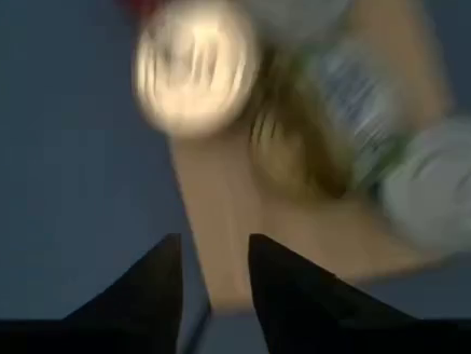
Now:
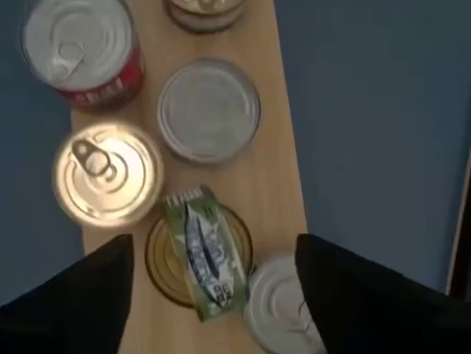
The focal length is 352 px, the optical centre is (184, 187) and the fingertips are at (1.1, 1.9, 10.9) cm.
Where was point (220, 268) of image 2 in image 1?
[376, 94]
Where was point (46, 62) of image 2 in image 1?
out of view
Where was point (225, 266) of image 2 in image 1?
[379, 94]
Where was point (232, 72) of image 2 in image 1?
out of view
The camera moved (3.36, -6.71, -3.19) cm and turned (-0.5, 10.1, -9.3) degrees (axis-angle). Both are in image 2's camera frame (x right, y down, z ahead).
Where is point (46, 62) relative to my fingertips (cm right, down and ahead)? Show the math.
In image 1: out of view, so can't triangulate
Depth ≈ 25.7 cm
Right of the camera = (x - centre x) × depth / focal length = (46 - 184) × 25.7 / 352 = -10.1 cm
Down from the camera = (y - centre y) × depth / focal length = (62 - 187) × 25.7 / 352 = -9.1 cm
Offset = (right, down, depth) - fingertips = (-10.1, -9.1, 25.7) - (1.1, 1.9, 10.9) = (-11.2, -11.0, 14.8) cm
Between the fingers? no
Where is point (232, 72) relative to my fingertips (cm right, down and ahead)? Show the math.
In image 1: out of view, so can't triangulate
Depth ≈ 27.0 cm
Right of the camera = (x - centre x) × depth / focal length = (232 - 184) × 27.0 / 352 = 3.7 cm
Down from the camera = (y - centre y) × depth / focal length = (72 - 187) × 27.0 / 352 = -8.8 cm
Offset = (right, down, depth) - fingertips = (3.7, -8.8, 27.0) - (1.1, 1.9, 10.9) = (2.6, -10.7, 16.1) cm
Between the fingers? no
